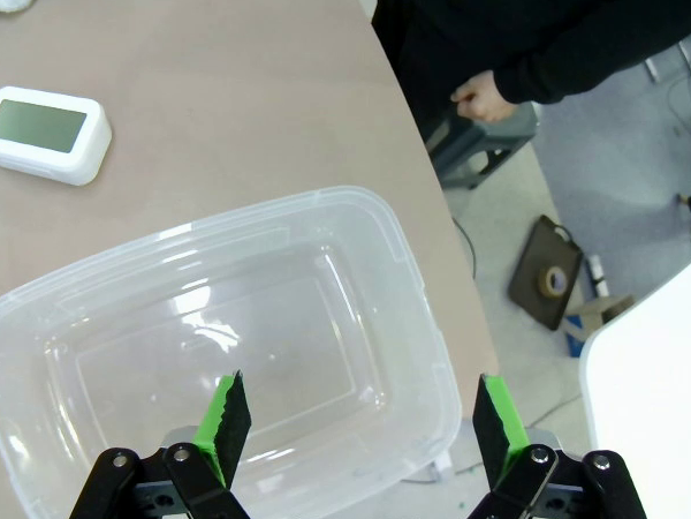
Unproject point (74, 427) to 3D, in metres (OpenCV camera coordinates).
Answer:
(-0.240, 0.148, 0.294)

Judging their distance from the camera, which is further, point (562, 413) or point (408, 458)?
point (562, 413)

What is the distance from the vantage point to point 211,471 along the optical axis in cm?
8.3

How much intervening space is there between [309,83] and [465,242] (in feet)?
3.739

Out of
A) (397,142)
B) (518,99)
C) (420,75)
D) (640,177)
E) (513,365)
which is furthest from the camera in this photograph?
(640,177)

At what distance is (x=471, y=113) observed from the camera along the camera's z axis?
2.038 feet

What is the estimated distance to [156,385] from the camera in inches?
12.67

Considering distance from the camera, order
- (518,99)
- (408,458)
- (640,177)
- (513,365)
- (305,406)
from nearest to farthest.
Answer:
(408,458) → (305,406) → (518,99) → (513,365) → (640,177)

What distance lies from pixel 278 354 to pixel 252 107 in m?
0.236

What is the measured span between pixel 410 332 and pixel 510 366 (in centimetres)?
128.6

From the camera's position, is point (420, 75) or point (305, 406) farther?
point (420, 75)

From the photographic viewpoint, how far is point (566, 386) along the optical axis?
4.815ft

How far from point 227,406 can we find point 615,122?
2448mm

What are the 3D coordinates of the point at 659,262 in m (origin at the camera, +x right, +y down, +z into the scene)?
(1.684, 0.011, 1.795)

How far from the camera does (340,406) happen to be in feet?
1.178

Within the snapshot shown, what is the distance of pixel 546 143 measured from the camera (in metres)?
1.670

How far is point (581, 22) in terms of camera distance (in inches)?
15.73

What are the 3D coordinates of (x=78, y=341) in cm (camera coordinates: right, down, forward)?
(-23.3, 7.2, 30.8)

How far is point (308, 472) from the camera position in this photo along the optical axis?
33.7 cm

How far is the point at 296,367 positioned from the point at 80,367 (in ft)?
0.643

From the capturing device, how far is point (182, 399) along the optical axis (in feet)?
1.068

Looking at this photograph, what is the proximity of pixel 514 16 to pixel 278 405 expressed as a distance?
535mm

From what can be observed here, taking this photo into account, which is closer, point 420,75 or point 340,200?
point 340,200
